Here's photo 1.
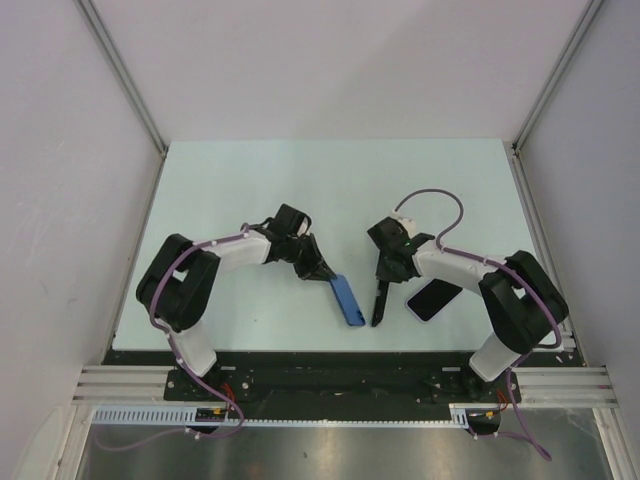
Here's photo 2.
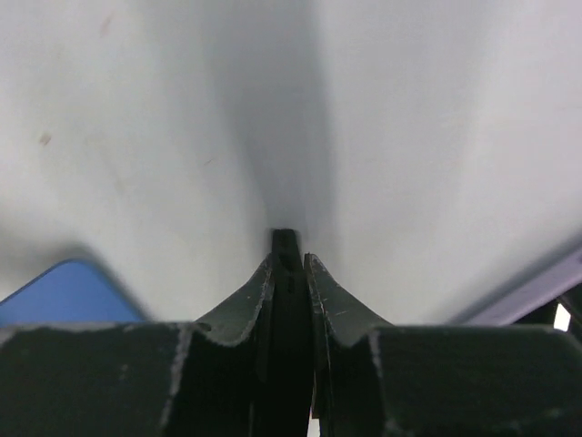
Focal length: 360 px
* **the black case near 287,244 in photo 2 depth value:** 15.0 cm
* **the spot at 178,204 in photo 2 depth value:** 16.6 cm
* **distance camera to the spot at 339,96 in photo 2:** 13.8 cm
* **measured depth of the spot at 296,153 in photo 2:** 14.9 cm
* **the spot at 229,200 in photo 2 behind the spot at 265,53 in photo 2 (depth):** 2.8 cm
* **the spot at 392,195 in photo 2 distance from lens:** 15.2 cm
